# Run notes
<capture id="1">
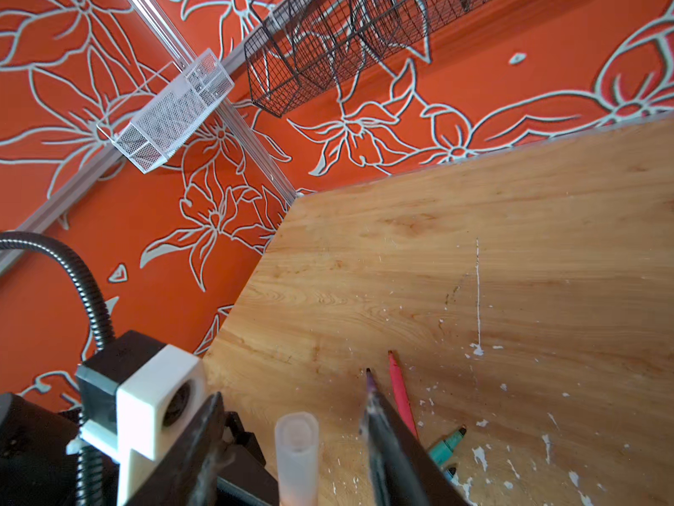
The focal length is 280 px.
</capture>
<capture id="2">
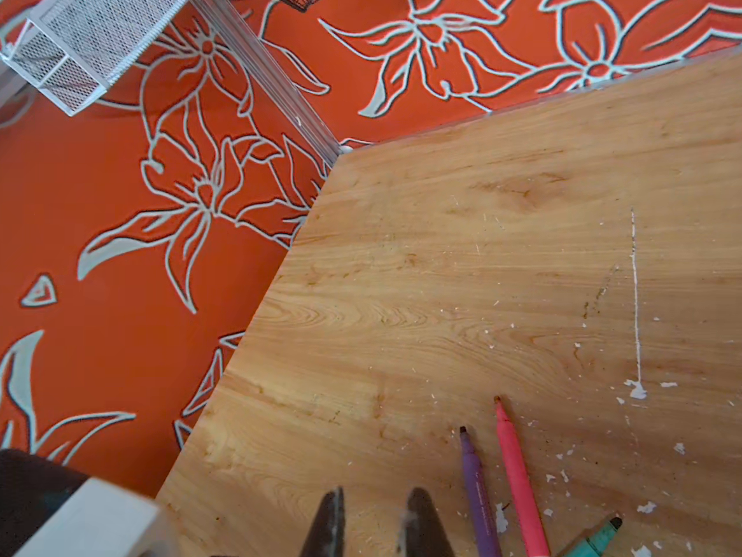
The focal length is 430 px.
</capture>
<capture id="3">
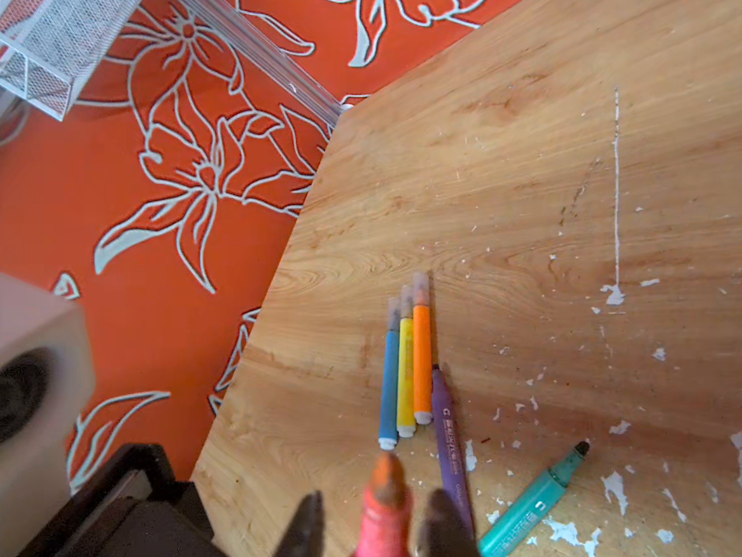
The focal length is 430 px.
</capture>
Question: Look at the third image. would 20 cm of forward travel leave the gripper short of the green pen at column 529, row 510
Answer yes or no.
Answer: No.

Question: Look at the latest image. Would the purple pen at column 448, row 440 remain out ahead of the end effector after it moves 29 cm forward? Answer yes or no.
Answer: No.

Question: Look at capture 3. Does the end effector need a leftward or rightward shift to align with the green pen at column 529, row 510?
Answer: Right, I think.

